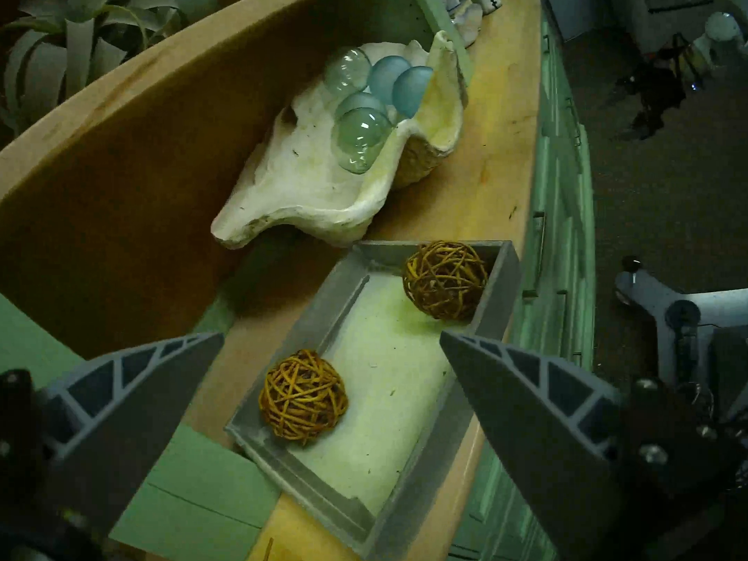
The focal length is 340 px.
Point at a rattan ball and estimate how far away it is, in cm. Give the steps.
Position in the image: (304, 402)
Endpoints: (267, 422), (337, 373)
Size in pixels = sqrt((337 - 267)^2 + (422 - 373)^2) = 85 px
Real size: about 7.9 cm
Depth = focal length * real size / size in pixels = 340 * 7.9 / 85 = 31.6 cm
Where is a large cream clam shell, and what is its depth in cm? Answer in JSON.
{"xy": [291, 182], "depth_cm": 54.8}
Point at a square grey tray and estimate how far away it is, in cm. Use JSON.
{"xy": [377, 538], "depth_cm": 18.7}
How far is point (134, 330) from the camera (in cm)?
49.7
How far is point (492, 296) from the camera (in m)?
0.272
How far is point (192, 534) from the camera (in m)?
0.234
